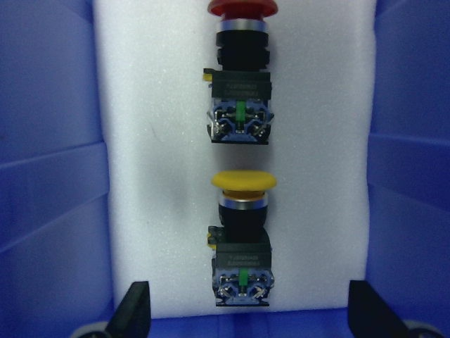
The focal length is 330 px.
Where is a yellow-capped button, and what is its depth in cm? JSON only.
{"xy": [230, 179], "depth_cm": 19.1}
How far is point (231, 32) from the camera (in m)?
0.17
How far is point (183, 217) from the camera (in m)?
0.22
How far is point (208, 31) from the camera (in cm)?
19.9
